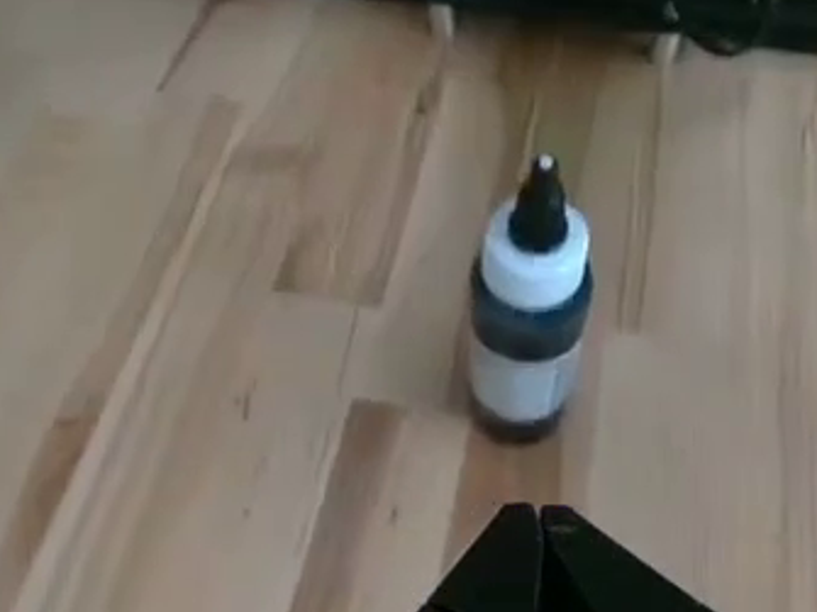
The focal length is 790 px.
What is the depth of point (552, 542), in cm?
9.0
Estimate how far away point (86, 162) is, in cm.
33.9
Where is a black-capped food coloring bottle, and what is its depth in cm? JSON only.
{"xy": [535, 266], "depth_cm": 20.0}
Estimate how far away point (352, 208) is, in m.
0.33
